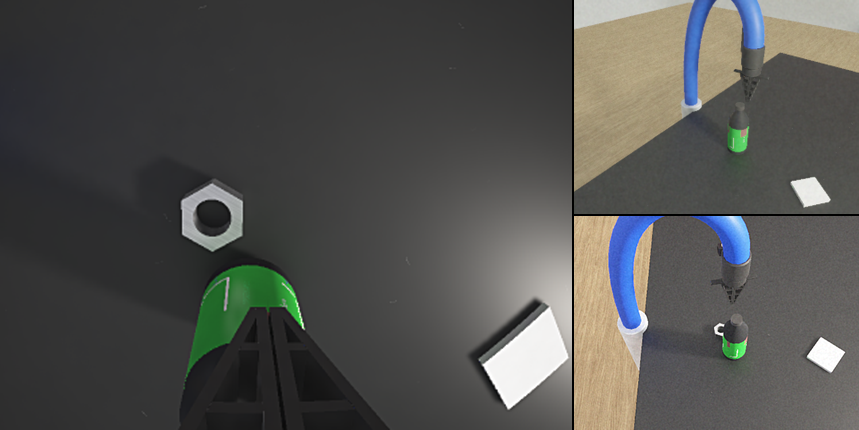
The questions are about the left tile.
Question: How far are the pincers' tips from the tile?
Answer: ~320 millimeters.

Question: How far should the hand move laterally to line up with the nut?
Answer: Left by 30 millimeters.

Question: How far is it, along the gripper's heading, from the fingertips to the nut?
Answer: ~148 millimeters.

